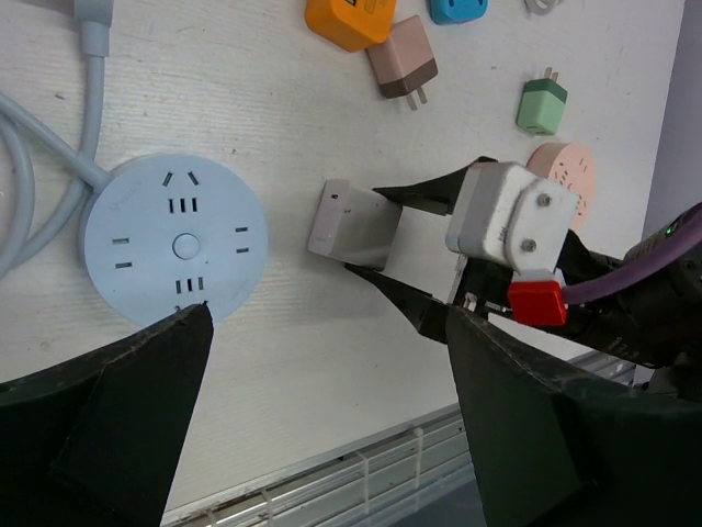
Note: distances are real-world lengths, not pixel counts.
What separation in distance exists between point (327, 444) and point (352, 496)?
7.6 cm

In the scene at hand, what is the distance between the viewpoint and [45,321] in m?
0.233

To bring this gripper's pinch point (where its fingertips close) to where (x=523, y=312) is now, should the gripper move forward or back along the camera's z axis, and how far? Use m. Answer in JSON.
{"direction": "forward", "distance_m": 0.033}

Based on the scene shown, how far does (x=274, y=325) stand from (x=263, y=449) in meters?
0.101

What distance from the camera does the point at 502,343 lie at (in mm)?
105

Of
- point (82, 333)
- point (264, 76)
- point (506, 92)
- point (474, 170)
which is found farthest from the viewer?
point (506, 92)

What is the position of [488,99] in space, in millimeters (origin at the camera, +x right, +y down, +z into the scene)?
(137, -158, 403)

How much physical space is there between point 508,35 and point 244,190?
12.34 inches

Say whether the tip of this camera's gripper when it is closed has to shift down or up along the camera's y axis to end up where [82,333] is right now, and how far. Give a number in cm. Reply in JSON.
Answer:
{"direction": "down", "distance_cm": 2.1}

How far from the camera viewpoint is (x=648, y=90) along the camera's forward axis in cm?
58.7

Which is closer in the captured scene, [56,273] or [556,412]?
[556,412]

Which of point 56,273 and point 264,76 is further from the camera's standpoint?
point 264,76

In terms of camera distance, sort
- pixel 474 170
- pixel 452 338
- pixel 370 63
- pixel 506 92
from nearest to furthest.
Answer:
pixel 452 338 → pixel 474 170 → pixel 370 63 → pixel 506 92

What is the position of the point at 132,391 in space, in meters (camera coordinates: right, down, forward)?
(-0.048, 0.028, 0.097)

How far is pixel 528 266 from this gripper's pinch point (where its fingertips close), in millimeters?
87

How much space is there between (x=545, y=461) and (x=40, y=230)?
250mm

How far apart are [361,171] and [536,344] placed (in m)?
0.358

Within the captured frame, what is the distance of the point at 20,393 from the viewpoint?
7.3 cm

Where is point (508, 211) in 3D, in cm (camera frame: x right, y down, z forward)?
(6.6, -2.2, 17.1)

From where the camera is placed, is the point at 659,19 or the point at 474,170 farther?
the point at 659,19

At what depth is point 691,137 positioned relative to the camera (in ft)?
2.107

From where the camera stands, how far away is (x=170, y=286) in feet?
0.786

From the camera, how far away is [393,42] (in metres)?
0.298

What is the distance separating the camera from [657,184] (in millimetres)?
677

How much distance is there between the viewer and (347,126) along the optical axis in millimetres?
320

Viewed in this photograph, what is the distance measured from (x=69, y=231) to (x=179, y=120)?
87 millimetres

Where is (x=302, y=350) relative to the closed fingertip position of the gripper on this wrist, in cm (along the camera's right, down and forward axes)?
(-2.6, 4.8, 18.6)
